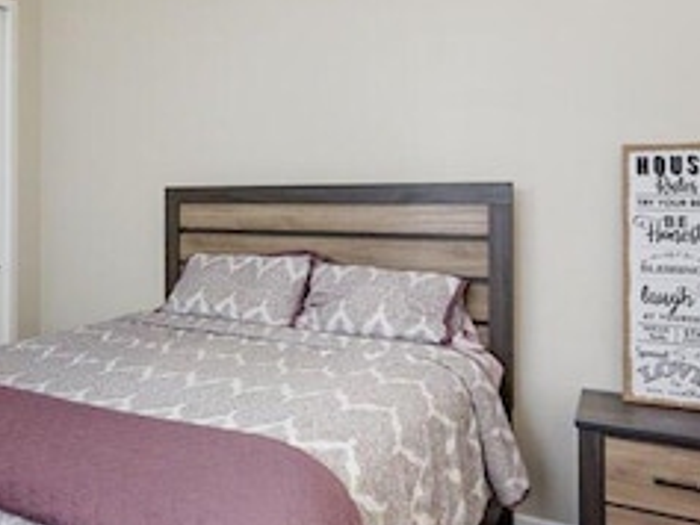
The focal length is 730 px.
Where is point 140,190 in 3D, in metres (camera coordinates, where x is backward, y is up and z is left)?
(-3.41, 0.36, 1.05)

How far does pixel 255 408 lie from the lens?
1685mm

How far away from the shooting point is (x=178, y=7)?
324 centimetres

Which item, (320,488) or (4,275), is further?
(4,275)

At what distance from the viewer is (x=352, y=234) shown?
9.51ft

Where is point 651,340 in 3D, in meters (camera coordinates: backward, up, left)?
(-2.58, -0.23, -0.89)

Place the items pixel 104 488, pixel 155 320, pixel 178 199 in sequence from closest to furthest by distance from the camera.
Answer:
pixel 104 488, pixel 155 320, pixel 178 199

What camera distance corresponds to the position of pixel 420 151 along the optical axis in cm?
288

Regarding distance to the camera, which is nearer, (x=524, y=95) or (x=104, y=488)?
(x=104, y=488)

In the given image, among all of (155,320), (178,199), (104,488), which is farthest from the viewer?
(178,199)

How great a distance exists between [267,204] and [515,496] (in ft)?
4.61

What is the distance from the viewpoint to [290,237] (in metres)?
3.01

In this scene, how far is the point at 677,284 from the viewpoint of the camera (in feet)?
8.41

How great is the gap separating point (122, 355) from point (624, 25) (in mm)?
1963

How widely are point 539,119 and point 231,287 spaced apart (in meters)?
1.26

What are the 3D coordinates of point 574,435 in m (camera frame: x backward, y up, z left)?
(-2.79, -0.57, -0.71)

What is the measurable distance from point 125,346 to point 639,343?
1622 mm

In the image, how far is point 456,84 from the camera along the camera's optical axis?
2809 mm

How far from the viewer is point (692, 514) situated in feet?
7.47

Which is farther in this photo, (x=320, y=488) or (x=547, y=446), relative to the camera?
(x=547, y=446)

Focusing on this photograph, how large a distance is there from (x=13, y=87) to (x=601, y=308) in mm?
2827

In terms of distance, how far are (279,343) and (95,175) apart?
5.55ft

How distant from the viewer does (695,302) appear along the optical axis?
2.55m
